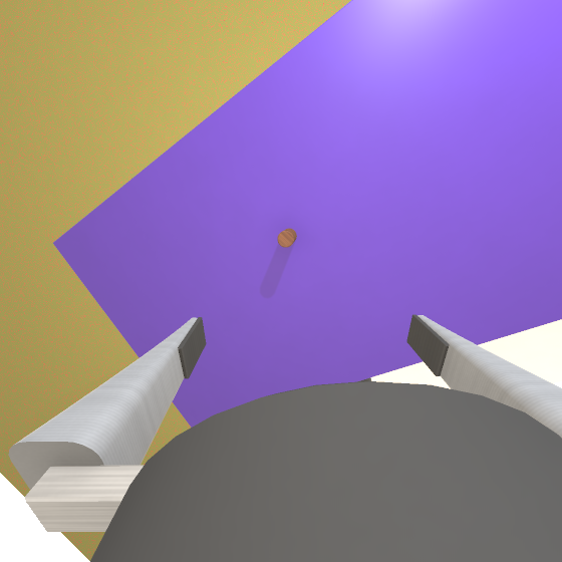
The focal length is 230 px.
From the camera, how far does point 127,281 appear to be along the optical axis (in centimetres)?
44.2

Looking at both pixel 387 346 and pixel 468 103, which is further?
pixel 387 346

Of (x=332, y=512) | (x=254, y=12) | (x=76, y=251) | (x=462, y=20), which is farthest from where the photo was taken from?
(x=254, y=12)

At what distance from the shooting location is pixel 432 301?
1.171 ft

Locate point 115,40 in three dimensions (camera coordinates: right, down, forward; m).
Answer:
(-0.825, -1.201, 1.146)

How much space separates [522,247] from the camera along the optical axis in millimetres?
315

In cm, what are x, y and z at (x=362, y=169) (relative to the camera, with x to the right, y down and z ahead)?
(11.4, -15.6, 31.9)

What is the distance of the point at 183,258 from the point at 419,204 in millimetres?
384

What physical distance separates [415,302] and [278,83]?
14.62 inches

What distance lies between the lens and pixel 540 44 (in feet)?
0.83

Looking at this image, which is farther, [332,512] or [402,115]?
[402,115]

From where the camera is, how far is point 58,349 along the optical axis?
1.89m

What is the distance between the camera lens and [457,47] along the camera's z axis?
26.6 cm

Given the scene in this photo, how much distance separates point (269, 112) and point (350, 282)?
0.895 feet

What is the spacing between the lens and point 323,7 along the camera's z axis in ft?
3.21

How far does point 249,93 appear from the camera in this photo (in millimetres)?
314

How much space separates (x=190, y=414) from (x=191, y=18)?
1.63m
